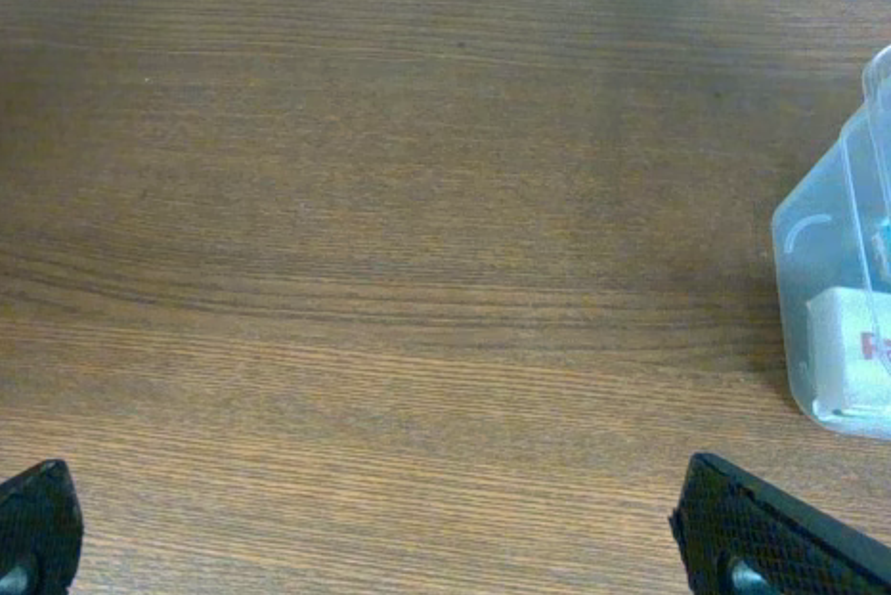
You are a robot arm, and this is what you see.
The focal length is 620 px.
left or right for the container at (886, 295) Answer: right
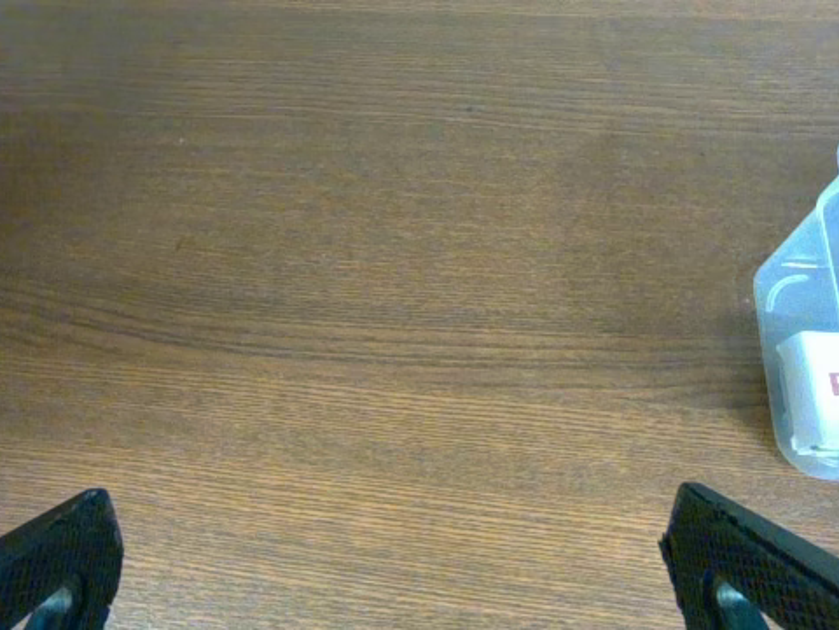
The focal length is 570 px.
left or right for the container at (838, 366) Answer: right
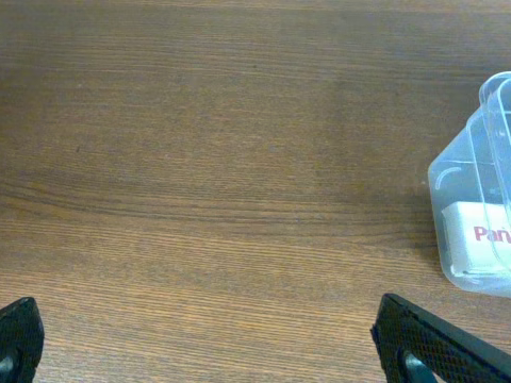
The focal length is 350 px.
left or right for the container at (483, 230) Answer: right
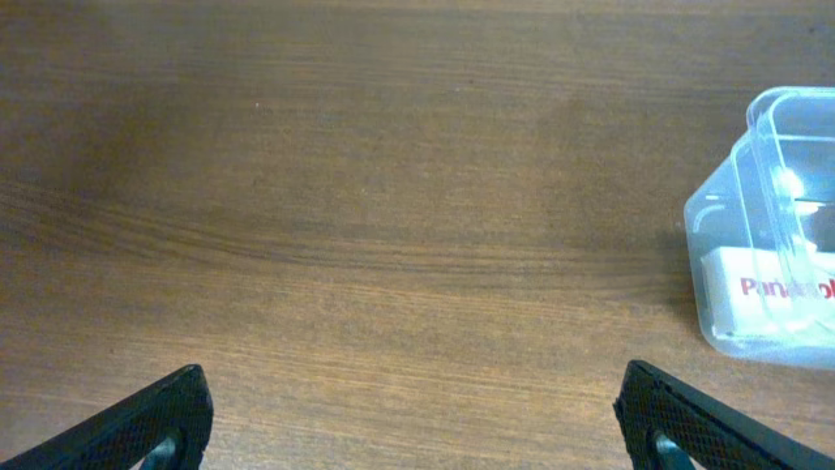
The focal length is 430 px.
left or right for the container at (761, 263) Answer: right
